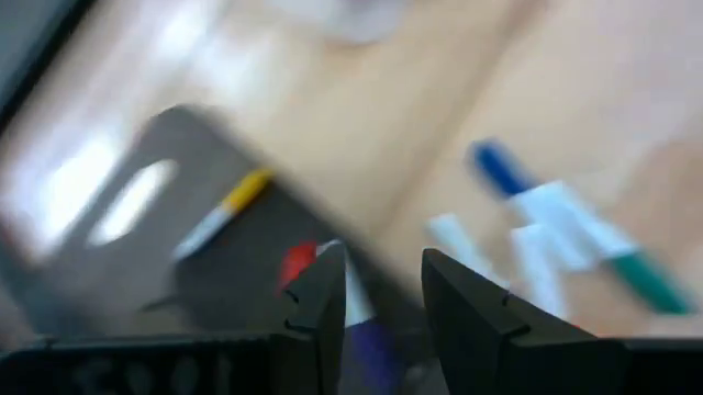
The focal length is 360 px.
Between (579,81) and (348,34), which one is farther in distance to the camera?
(348,34)

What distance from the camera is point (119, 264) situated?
0.904ft

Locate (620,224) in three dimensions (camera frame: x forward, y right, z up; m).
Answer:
(0.190, 0.143, -0.013)

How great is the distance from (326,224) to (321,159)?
4.5 centimetres

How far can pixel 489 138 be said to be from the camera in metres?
0.22

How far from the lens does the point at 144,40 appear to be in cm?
31.0

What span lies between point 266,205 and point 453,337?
0.19 meters

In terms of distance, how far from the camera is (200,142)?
275 millimetres

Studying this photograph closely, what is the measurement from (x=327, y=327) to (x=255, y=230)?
18.5 centimetres

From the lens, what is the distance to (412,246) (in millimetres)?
218

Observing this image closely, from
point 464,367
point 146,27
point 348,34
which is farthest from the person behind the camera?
point 146,27

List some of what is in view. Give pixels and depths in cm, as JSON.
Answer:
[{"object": "purple-and-white marker", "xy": [363, 328], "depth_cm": 21.7}, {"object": "grey tray", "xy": [236, 280], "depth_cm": 24.6}, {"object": "yellow marker", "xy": [225, 209], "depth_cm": 25.3}]

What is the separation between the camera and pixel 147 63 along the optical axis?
11.99 inches

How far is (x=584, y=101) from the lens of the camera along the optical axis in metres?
0.21

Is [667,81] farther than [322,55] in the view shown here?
No

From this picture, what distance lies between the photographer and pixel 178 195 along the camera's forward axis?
27.2 cm

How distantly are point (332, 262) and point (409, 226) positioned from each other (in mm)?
134

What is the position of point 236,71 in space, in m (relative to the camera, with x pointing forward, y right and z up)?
(0.277, -0.092, 0.101)
